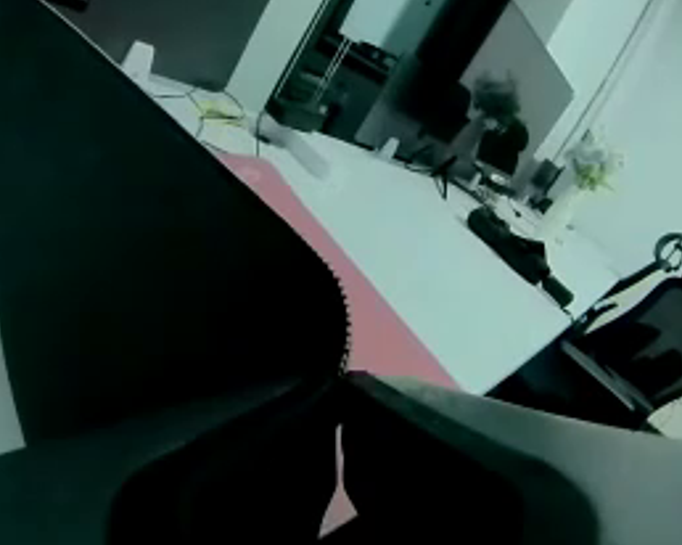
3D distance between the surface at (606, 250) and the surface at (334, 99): 2.28 m
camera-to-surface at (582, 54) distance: 1.61 m
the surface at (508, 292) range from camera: 0.68 m
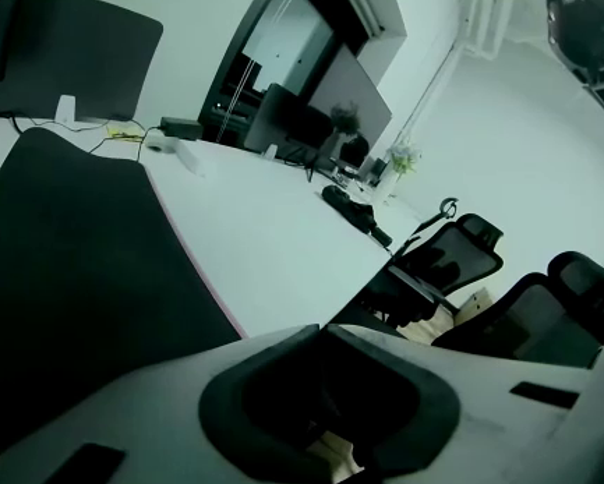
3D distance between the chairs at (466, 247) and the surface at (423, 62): 1.64 m
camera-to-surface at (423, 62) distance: 1.31 m
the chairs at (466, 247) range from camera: 1.20 m
